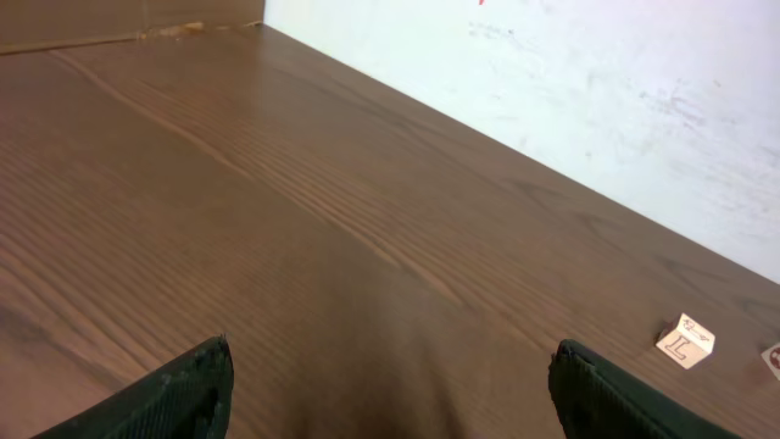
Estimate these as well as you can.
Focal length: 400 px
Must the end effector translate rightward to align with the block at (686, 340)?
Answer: yes
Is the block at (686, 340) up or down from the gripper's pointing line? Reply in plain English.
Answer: In the tool frame, pointing straight at the block at (686, 340) requires the gripper to move down.
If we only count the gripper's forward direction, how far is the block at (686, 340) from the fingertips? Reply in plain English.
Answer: Depth-wise, along the approach, the block at (686, 340) lies in front of the fingers by 7.4 in.
